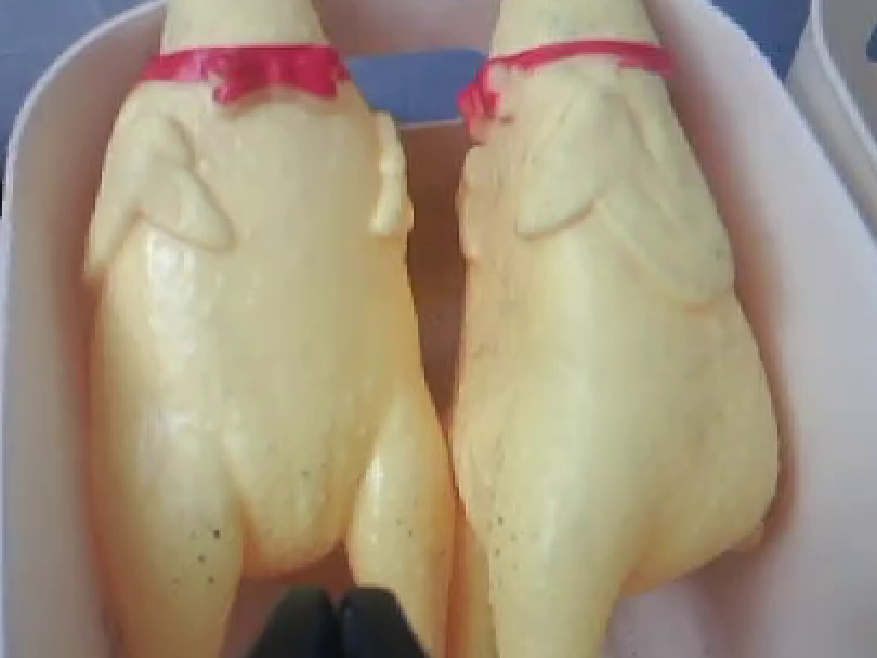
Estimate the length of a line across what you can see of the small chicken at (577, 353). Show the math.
True span ≈ 6.7 cm
Edges: (462, 353), (758, 353)
Span in pixels = 758 - 462 = 296 px
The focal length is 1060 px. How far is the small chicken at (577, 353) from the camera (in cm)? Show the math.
Distance = focal length · true span / span in pixels = 1060 · 6.7 / 296 = 24.0 cm
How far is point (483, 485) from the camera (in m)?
0.243
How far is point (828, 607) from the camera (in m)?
0.242
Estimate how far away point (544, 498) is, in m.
0.224
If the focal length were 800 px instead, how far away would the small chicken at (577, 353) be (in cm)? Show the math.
Distance = focal length · true span / span in pixels = 800 · 6.7 / 296 = 18.1 cm
